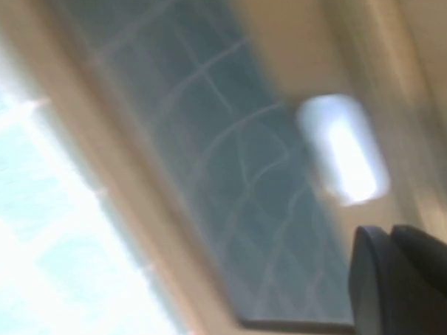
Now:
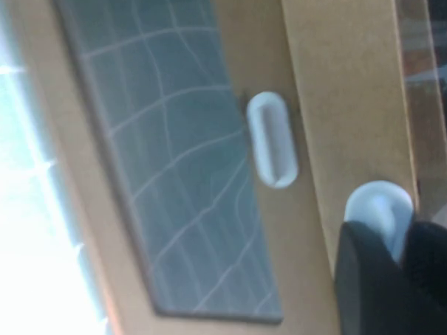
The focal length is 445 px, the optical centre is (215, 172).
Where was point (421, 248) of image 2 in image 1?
on the gripper
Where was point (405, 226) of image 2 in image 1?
moved
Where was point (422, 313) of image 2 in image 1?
on the gripper
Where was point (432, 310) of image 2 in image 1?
on the gripper
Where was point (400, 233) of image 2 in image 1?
moved
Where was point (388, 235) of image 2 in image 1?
moved
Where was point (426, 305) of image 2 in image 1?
on the gripper
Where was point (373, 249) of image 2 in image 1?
on the gripper
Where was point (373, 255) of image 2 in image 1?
on the gripper
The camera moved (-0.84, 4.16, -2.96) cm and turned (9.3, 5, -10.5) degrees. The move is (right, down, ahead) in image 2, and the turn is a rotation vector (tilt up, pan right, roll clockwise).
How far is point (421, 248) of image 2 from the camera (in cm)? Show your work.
Same point in image 1: it moves with the camera, so can't triangulate
Estimated depth ≈ 10.3 cm
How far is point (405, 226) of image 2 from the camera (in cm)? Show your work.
Same point in image 1: it moved, so can't triangulate
Estimated depth ≈ 11.1 cm
